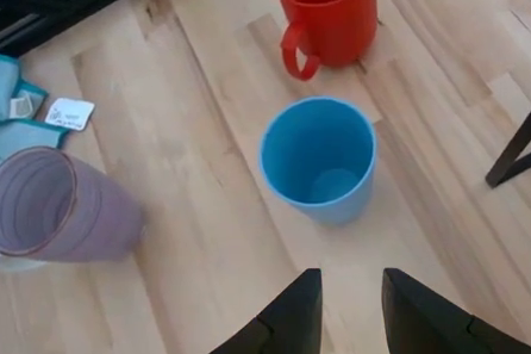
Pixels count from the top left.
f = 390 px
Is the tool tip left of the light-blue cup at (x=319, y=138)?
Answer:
no
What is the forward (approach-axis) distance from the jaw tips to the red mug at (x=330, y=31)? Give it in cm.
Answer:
For the fingertips to be even with the red mug at (x=330, y=31), the arm must advance 26.2 centimeters.
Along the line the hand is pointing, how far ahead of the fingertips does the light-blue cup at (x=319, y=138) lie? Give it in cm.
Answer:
The light-blue cup at (x=319, y=138) lies ahead of the gripper tips, along the gripper axis, by 21.5 centimeters.
